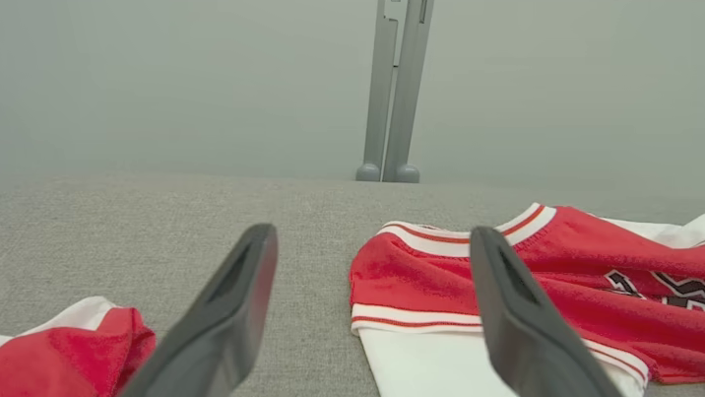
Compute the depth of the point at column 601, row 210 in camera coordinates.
451 millimetres.
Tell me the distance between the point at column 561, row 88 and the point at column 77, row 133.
764 millimetres.
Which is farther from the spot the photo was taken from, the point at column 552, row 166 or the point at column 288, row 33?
The point at column 552, row 166.
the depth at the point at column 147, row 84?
711 millimetres.
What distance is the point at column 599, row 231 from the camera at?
319 millimetres.
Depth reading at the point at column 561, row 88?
775 millimetres.
